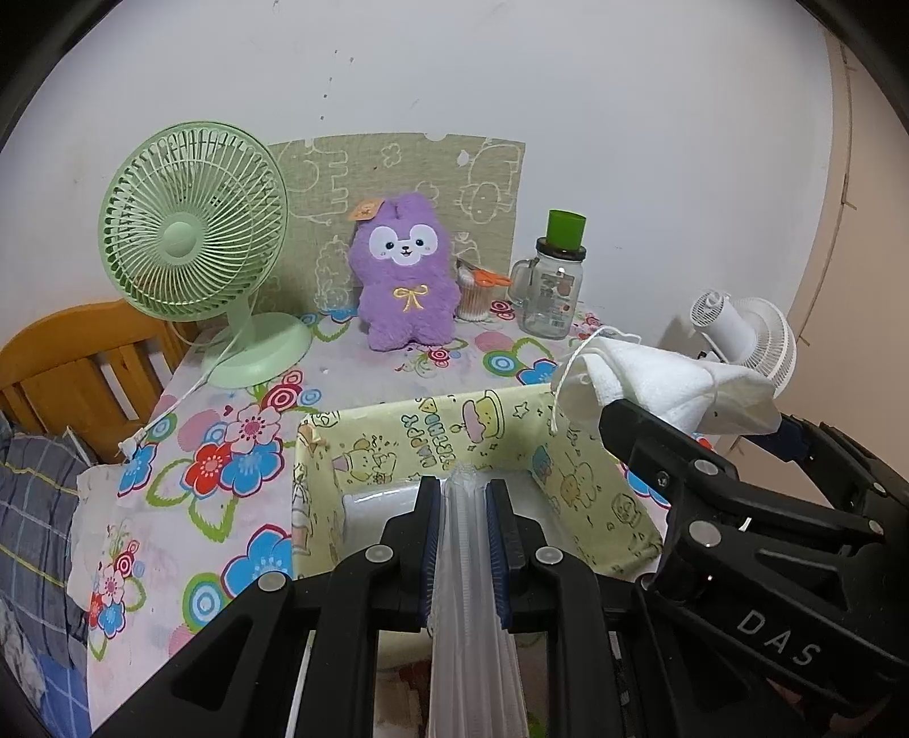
The real width of the purple plush bunny is roughly 4.7 inches.
Of the purple plush bunny and the yellow cartoon-print fabric box, the one with the larger depth is the purple plush bunny.
Measured point to point, the yellow cartoon-print fabric box at pixel (358, 449) and the purple plush bunny at pixel (399, 252) are 11.2 inches apart.
